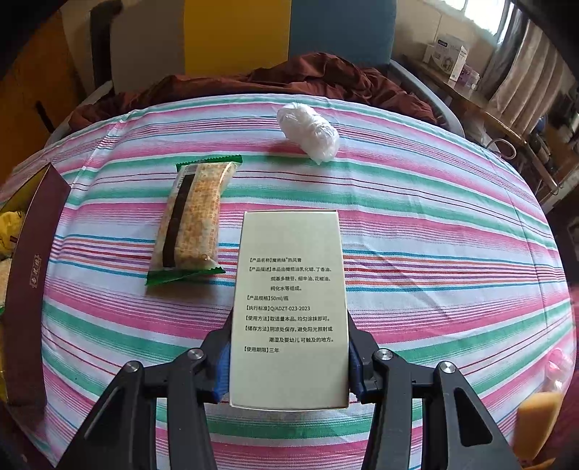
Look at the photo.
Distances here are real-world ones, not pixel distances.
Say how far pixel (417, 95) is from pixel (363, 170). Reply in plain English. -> The vector from pixel (417, 95) to pixel (363, 170) has a length of 21 inches.
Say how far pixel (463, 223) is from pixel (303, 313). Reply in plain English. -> The vector from pixel (463, 223) to pixel (303, 313) has a length of 9 inches.
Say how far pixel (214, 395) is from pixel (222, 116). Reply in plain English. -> The vector from pixel (214, 395) to pixel (222, 116) has a length of 12 inches.
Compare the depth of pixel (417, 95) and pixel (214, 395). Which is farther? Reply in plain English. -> Comparing pixel (214, 395) and pixel (417, 95), the more distant object is pixel (417, 95).
